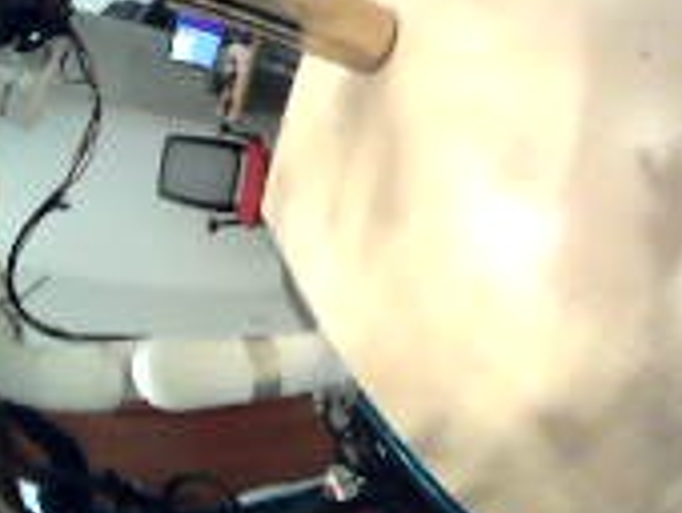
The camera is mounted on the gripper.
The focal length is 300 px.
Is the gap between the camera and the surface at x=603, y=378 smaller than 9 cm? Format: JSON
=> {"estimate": false}
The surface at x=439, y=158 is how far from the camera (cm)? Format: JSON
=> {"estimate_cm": 26.6}
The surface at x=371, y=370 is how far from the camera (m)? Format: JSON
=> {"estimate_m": 0.379}
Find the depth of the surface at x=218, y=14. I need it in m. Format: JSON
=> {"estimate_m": 0.250}
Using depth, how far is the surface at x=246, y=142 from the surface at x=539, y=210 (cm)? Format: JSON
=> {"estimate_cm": 194.6}
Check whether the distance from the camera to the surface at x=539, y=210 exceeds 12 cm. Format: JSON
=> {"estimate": true}
